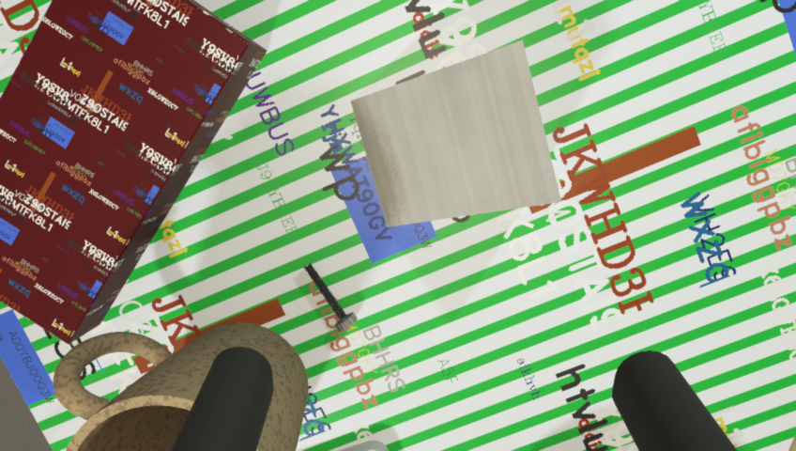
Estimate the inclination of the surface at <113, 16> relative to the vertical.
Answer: About 90°
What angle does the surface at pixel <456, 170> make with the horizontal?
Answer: About 36°
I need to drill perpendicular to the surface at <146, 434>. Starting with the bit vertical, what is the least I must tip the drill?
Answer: About 86°
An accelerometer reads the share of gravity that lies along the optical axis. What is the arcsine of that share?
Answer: About 80°
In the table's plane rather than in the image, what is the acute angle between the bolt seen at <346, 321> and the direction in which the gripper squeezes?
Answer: About 56°
